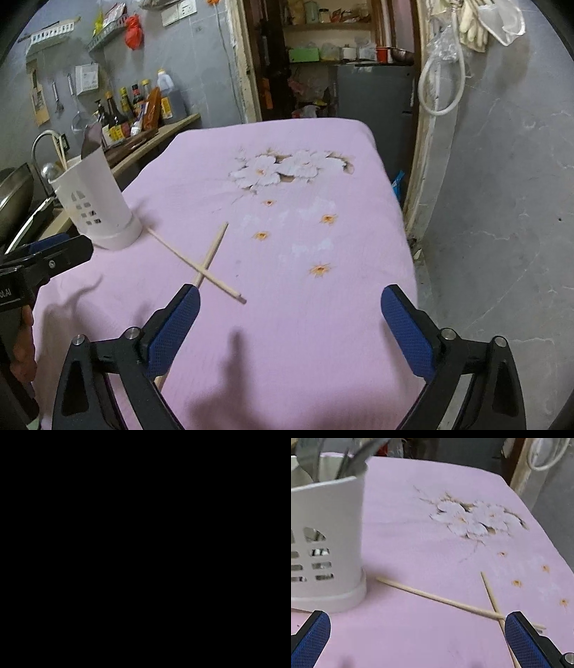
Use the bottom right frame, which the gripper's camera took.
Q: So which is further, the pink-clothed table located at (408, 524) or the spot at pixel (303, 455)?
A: the pink-clothed table located at (408, 524)
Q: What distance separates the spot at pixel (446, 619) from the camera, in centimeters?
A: 20.3 cm
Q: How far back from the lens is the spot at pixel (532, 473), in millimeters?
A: 897 mm
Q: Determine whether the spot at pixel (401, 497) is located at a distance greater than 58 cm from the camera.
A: no
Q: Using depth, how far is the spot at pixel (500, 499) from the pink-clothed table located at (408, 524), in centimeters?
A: 23.8 cm
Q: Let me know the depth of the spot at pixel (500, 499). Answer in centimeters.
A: 43.9 cm
